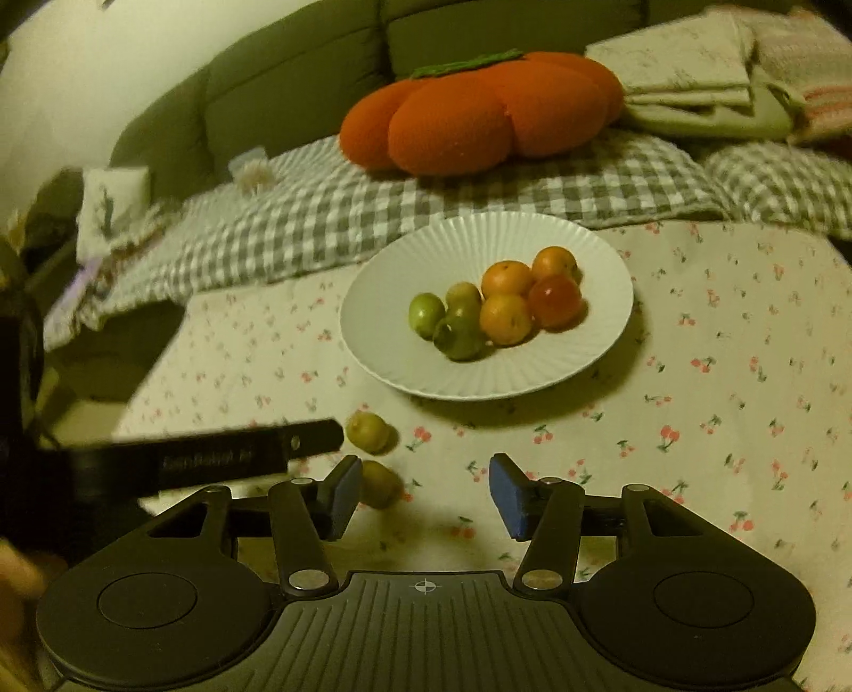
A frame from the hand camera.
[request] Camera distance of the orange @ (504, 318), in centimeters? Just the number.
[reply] 25
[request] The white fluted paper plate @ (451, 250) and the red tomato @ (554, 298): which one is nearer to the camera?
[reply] red tomato
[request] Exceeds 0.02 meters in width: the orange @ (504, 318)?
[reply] yes
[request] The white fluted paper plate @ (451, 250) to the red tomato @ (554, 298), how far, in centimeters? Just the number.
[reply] 13
